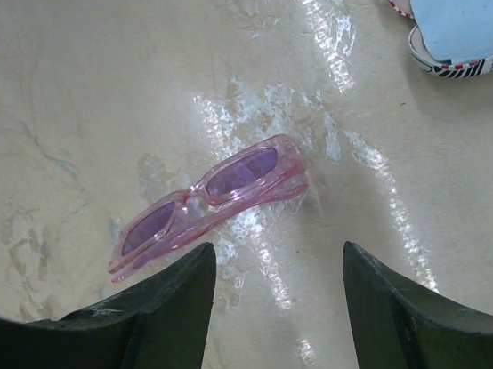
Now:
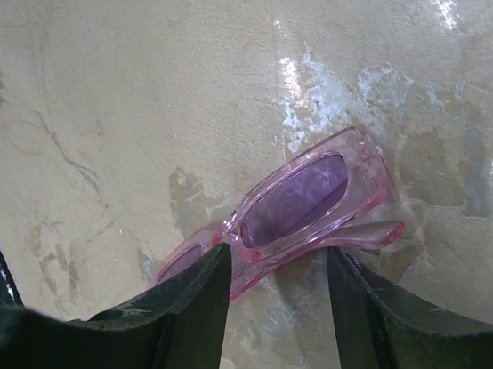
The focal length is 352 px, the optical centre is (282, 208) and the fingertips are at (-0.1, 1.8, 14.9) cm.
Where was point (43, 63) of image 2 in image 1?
[30, 84]
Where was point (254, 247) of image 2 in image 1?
[216, 197]
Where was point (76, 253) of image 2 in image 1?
[49, 234]
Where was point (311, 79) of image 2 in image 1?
[237, 91]
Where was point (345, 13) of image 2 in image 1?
[254, 54]
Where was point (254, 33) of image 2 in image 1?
[200, 64]
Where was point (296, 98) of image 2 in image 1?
[228, 102]
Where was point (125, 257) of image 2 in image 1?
[97, 229]
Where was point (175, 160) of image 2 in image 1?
[143, 148]
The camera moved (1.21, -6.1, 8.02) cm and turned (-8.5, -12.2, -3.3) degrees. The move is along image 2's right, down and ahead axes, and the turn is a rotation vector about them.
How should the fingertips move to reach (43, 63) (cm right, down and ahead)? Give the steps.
Same point in image 1: (30, 84)
Lens distortion: small
Corrected for the turn = (30, 84) rotated by (8.5, 12.2, 3.3) degrees = (126, 29)
Shift in x = 126 - 43 = 83 px
Pixels from centre = 126 - 282 = -156 px
Depth = (focal length · move right - pixels from centre · move ahead) / shift = (352 · 1.21 - (-156) · 8.02) / 83 = (425.92 - (-1251.12)) / 83 = 1677.04 / 83 = 20.2 cm
Right of the camera ≈ -14.0 cm
Down from the camera ≈ -8.5 cm
From the fingertips = (right, down, depth) - fingertips = (-14.0, -8.5, 20.2) - (-0.1, 1.8, 14.9) = (-13.9, -10.3, 5.3) cm
Would closing now pinch that exact spot? no
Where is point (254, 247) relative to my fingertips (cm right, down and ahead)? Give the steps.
Same point in image 1: (216, 197)
Lens distortion: small
Corrected for the turn = (216, 197) rotated by (8.5, 12.2, 3.3) degrees = (294, 143)
Shift in y = 143 - 247 = -104 px
Pixels from centre = 143 - 208 = -65 px
Depth = (focal length · move down - pixels from centre · move ahead) / shift = (352 · (-6.1) - (-65) · 8.02) / (-104) = (-2147.2 - (-521.3)) / (-104) = -1625.9 / (-104) = 15.6 cm
Right of the camera = (x - centre x) · depth / focal length = (254 - 282) · 15.6 / 352 = -1.2 cm
Down from the camera = (y - centre y) · depth / focal length = (247 - 208) · 15.6 / 352 = 1.7 cm
From the fingertips = (right, down, depth) - fingertips = (-1.2, 1.7, 15.6) - (-0.1, 1.8, 14.9) = (-1.1, -0.1, 0.7) cm
Would closing now pinch that exact spot? maybe
